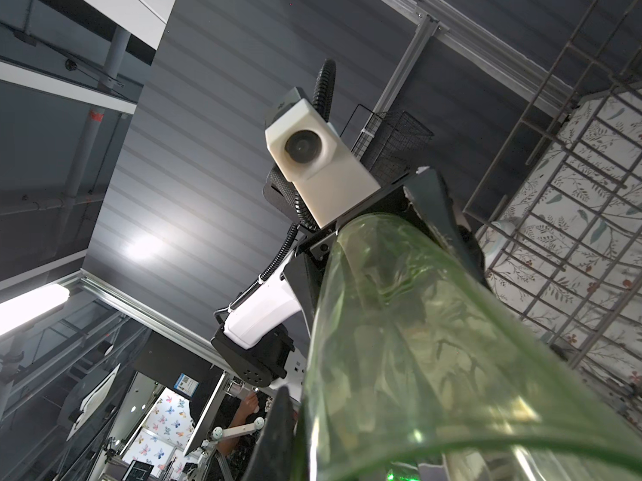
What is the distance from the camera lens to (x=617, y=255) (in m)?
0.447

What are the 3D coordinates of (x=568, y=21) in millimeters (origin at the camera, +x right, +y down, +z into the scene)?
(445, -371, 549)

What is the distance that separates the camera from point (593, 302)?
410mm

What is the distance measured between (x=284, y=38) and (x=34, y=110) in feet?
8.380

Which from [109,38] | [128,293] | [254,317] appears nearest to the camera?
[254,317]

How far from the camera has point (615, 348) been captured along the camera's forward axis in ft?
1.280

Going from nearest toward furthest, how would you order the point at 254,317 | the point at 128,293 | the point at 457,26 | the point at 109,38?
the point at 254,317 < the point at 457,26 < the point at 128,293 < the point at 109,38

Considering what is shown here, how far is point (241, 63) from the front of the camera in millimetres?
705

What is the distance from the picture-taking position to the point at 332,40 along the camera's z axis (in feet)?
2.288

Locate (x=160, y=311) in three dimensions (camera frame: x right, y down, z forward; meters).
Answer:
(-0.491, 0.203, 0.856)

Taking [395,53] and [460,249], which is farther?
[395,53]

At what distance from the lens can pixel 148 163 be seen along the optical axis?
0.754 meters

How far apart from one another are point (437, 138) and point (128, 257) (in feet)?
2.987

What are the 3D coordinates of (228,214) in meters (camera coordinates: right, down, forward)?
(-0.260, -0.067, 0.791)

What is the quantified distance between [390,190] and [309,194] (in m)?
0.050

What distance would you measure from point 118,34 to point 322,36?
2.179 m

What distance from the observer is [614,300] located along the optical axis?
420mm

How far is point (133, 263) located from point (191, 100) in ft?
1.536

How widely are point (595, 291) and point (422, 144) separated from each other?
0.451 meters

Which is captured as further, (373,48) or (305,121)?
(373,48)

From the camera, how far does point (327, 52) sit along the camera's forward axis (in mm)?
703

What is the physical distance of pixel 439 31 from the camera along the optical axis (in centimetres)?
69.1

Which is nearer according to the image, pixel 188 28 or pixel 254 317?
pixel 254 317
